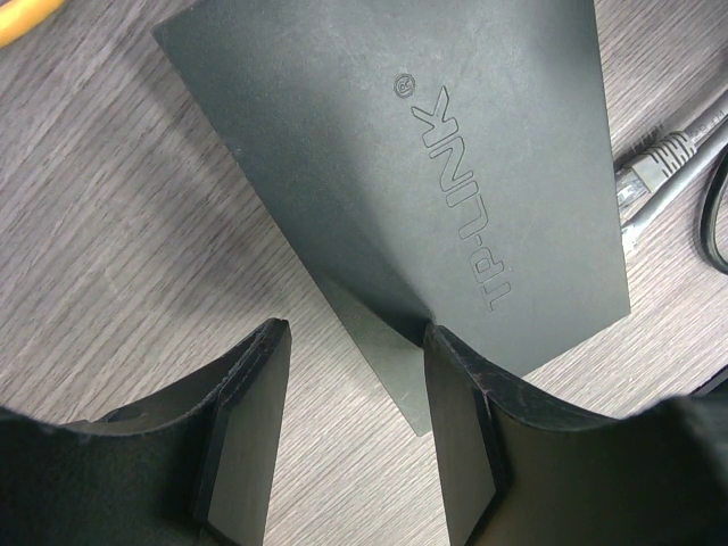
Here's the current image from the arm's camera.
Which has the larger distance to the camera, the surface at 273,66 or the surface at 73,165? Tell me briefly. The surface at 73,165 is farther.
Which has the larger distance to the camera, the surface at 654,131 or the surface at 367,267? Tell me briefly. The surface at 654,131 is farther.
Which has the larger distance to the camera, the surface at 130,522 or the surface at 612,31? Tell me briefly. The surface at 612,31 is farther.
